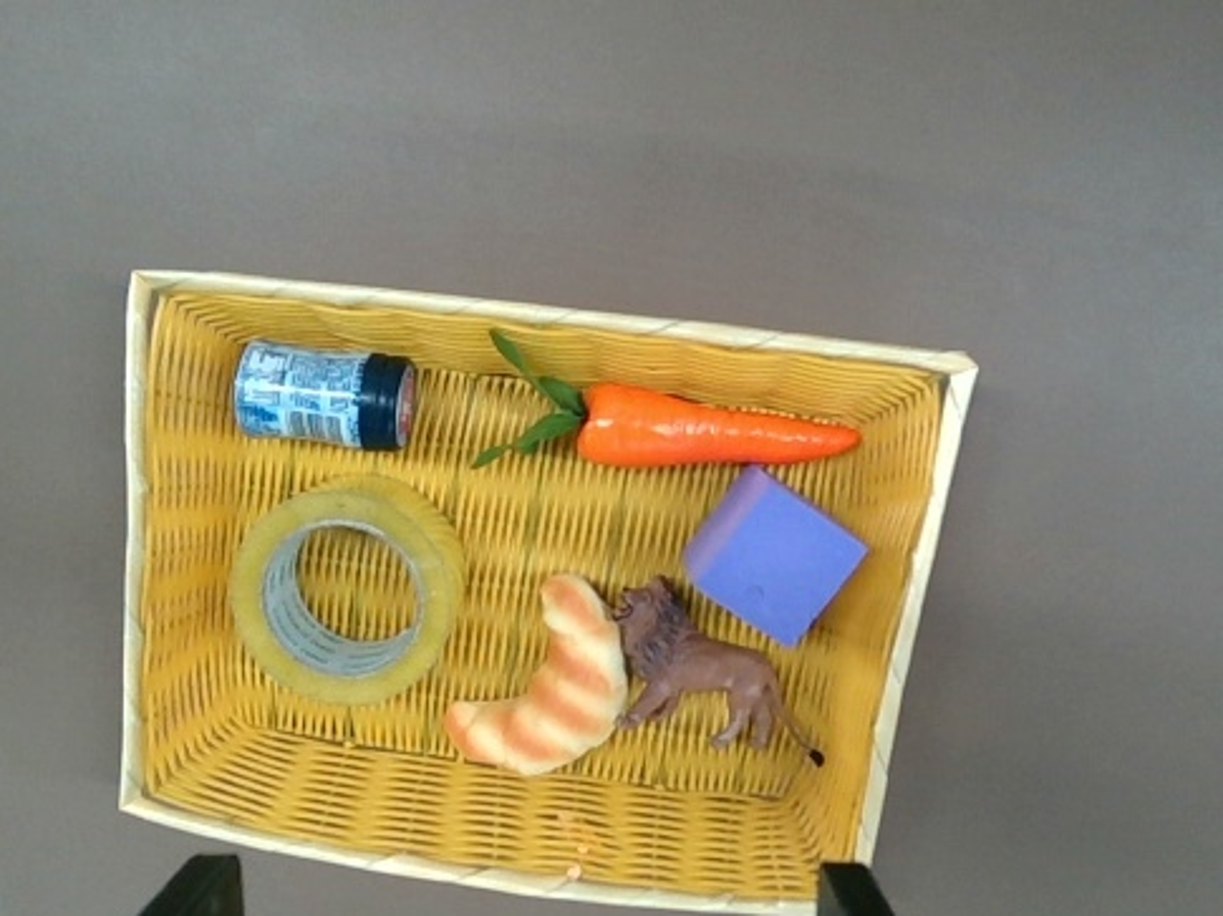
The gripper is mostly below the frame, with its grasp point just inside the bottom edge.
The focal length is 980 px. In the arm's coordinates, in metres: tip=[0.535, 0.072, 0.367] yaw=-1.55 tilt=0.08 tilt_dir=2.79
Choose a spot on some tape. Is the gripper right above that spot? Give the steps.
Tape: at (313, 662)
Where the gripper would land: (597, 509)
Gap right in the picture: about -0.146 m
Gap up in the picture: about -0.071 m
Picture right, in the arm's axes = (cos(yaw), sin(yaw)) = (cos(-1.55), sin(-1.55)) = (0.021, -1.000)
Picture up, in the arm's axes = (-sin(yaw), cos(yaw)) = (1.000, 0.021)
Move = gap right * picture right + gap up * picture up = -0.146 * (0.021, -1.000) + (-0.071) * (1.000, 0.021) = (-0.074, 0.145) m
Goal = tip + move = (0.535, 0.072) + (-0.074, 0.145) = (0.461, 0.217) m
Distance to move = sqrt((-0.074)^2 + 0.145^2) = 0.163 m
Lined up (within 0.02 m)? 0.163 >= 0.02, so no
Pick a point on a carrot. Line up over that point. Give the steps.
Carrot: at (629, 425)
Where the gripper would land: (597, 509)
Gap right in the picture: about 0.017 m
Gap up in the picture: about 0.049 m
Picture right, in the arm's axes = (cos(yaw), sin(yaw)) = (cos(-1.55), sin(-1.55)) = (0.021, -1.000)
Picture up, in the arm's axes = (-sin(yaw), cos(yaw)) = (1.000, 0.021)
Move = gap right * picture right + gap up * picture up = 0.017 * (0.021, -1.000) + 0.049 * (1.000, 0.021) = (0.049, -0.016) m
Goal = tip + move = (0.535, 0.072) + (0.049, -0.016) = (0.584, 0.056) m
Distance to move = sqrt(0.049^2 + (-0.016)^2) = 0.052 m
Lined up already (within 0.02 m)? 0.052 >= 0.02, so no
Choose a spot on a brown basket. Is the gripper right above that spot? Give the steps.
Brown basket: at (661, 821)
Where the gripper would land: (597, 509)
Gap right in the picture: about 0.033 m
Gap up in the picture: about -0.169 m
Picture right, in the arm's axes = (cos(yaw), sin(yaw)) = (cos(-1.55), sin(-1.55)) = (0.021, -1.000)
Picture up, in the arm's axes = (-sin(yaw), cos(yaw)) = (1.000, 0.021)
Move = gap right * picture right + gap up * picture up = 0.033 * (0.021, -1.000) + (-0.169) * (1.000, 0.021) = (-0.168, -0.037) m
Goal = tip + move = (0.535, 0.072) + (-0.168, -0.037) = (0.367, 0.035) m
Distance to move = sqrt((-0.168)^2 + (-0.037)^2) = 0.172 m
Lined up (within 0.02 m)? 0.172 >= 0.02, so no
